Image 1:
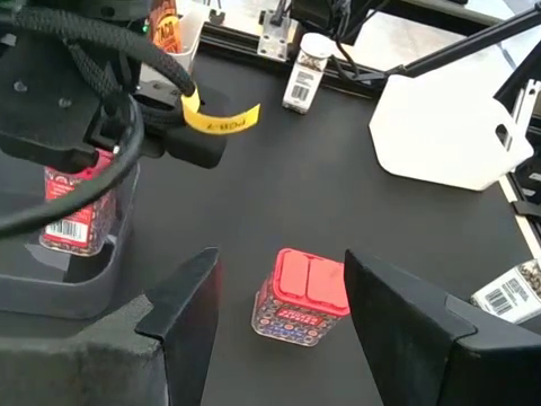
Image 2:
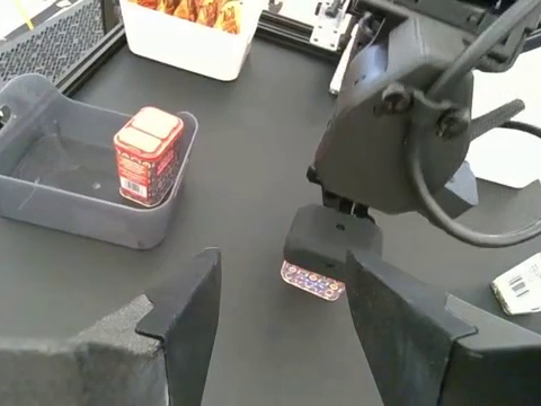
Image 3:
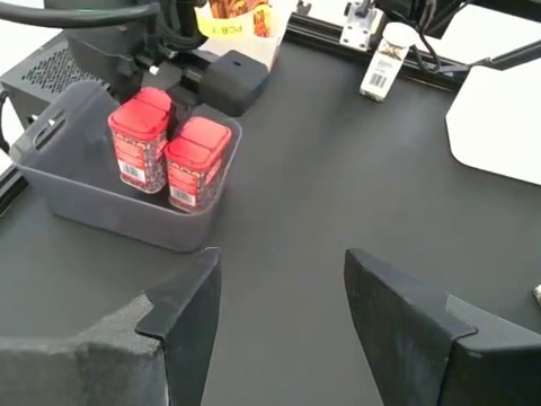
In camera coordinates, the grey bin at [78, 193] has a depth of 32 centimetres.
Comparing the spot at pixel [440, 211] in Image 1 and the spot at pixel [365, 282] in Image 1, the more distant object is the spot at pixel [440, 211] in Image 1.
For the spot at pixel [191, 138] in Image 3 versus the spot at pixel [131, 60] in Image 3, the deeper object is the spot at pixel [191, 138] in Image 3.
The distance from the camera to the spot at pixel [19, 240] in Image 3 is 35 centimetres.
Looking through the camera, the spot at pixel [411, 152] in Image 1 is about 53 centimetres away.
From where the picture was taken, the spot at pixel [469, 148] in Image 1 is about 54 centimetres away.
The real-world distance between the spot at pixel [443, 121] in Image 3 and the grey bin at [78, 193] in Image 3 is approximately 55 centimetres.
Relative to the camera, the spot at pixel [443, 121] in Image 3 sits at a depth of 61 centimetres.
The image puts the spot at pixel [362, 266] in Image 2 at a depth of 9 centimetres.
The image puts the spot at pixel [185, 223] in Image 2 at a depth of 40 centimetres.
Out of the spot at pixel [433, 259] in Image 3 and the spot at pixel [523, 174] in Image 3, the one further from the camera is the spot at pixel [523, 174] in Image 3.
